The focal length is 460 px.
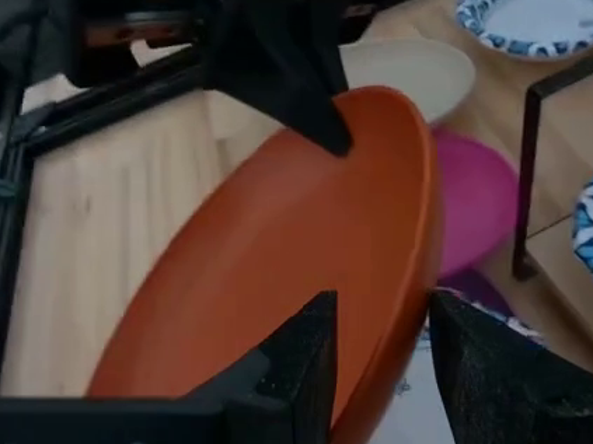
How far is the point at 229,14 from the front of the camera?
0.637 ft

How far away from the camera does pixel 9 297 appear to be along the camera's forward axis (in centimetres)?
51.0

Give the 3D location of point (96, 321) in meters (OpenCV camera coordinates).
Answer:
(-0.190, 0.096, 0.455)

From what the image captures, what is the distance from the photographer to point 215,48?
210mm

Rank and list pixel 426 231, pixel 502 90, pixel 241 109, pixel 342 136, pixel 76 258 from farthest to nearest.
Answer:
1. pixel 241 109
2. pixel 76 258
3. pixel 502 90
4. pixel 342 136
5. pixel 426 231

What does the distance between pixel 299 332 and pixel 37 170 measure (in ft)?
2.16

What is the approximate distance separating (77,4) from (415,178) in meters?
0.13

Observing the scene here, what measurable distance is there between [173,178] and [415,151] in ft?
1.40

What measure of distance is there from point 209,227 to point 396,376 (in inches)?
6.69

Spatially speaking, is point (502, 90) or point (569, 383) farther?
point (502, 90)

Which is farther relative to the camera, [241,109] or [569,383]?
[241,109]

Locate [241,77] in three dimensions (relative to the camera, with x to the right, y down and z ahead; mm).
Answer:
(-26, -70, 227)

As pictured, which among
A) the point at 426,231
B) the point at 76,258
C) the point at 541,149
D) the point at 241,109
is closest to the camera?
the point at 426,231

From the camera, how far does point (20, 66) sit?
3009 mm

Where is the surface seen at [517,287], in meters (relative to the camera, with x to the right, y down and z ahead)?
(0.171, 0.051, 0.332)

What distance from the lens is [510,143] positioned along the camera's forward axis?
1.352ft

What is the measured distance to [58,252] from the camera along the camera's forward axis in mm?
530

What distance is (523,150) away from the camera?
23.6 cm

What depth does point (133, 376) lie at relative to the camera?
213 mm

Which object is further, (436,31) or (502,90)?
(436,31)

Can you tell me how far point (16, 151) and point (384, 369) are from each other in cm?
68.5

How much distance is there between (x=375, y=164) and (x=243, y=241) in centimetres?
8.8

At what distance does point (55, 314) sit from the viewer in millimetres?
478
